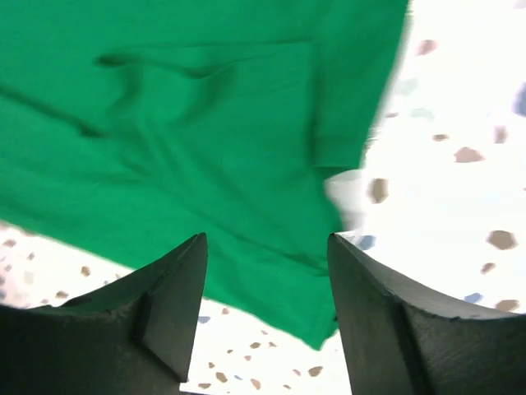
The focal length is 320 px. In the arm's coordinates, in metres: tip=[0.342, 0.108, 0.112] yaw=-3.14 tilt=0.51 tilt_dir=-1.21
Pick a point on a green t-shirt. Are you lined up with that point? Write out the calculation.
Green t-shirt: pixel (163, 121)
Going straight down, the gripper lands at: (293, 174)
Offset right in the image ≈ -0.100 m
Offset up in the image ≈ 0.035 m
Image right, in the arm's axes = (cos(yaw), sin(yaw)) = (cos(-3.14), sin(-3.14)) = (-1.000, -0.002)
Image up, in the arm's axes = (-sin(yaw), cos(yaw)) = (0.002, -1.000)
Move = offset right × image right + offset up × image up = -0.100 × (-1.000, -0.002) + 0.035 × (0.002, -1.000) = (0.100, -0.035) m
Target = tip + move = (0.342, 0.108) + (0.100, -0.035) = (0.442, 0.073) m
Distance to move = √(0.100² + (-0.035)²) = 0.106 m
Lined up (within 0.02 m)? 0.106 ≥ 0.02, so no
